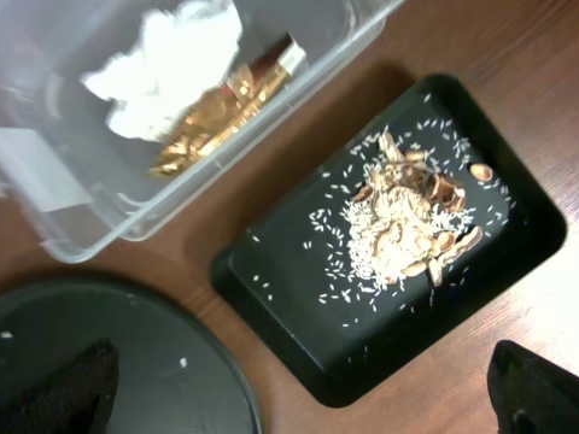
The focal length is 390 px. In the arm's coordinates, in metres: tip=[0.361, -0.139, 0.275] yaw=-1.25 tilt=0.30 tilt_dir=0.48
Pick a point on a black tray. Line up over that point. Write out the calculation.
Black tray: at (279, 300)
Going straight down, the gripper lands at: (316, 214)
Error right in the picture ≈ -0.037 m
Error up in the picture ≈ -0.088 m
Picture right, in the arm's axes = (cos(yaw), sin(yaw)) = (cos(-1.25), sin(-1.25)) = (0.315, -0.949)
Picture up, in the arm's axes = (-sin(yaw), cos(yaw)) = (0.949, 0.315)
Move = error right × picture right + error up × picture up = -0.037 × (0.315, -0.949) + (-0.088) × (0.949, 0.315) = (-0.095, 0.007) m
New position = tip + move = (0.361, -0.139) + (-0.095, 0.007) = (0.266, -0.132) m
Length of the move = √((-0.095)² + 0.007²) = 0.095 m
Lined up to begin with (within 0.02 m)? 0.095 ≥ 0.02, so no
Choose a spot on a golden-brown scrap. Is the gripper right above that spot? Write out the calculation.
Golden-brown scrap: at (202, 127)
Going straight down, the gripper lands at: (316, 214)
Error right in the picture ≈ -0.099 m
Error up in the picture ≈ 0.078 m
Picture right, in the arm's axes = (cos(yaw), sin(yaw)) = (cos(-1.25), sin(-1.25)) = (0.315, -0.949)
Picture up, in the arm's axes = (-sin(yaw), cos(yaw)) = (0.949, 0.315)
Move = error right × picture right + error up × picture up = -0.099 × (0.315, -0.949) + 0.078 × (0.949, 0.315) = (0.043, 0.119) m
New position = tip + move = (0.361, -0.139) + (0.043, 0.119) = (0.404, -0.020) m
Length of the move = √(0.043² + 0.119²) = 0.127 m
Lined up (within 0.02 m)? 0.127 ≥ 0.02, so no
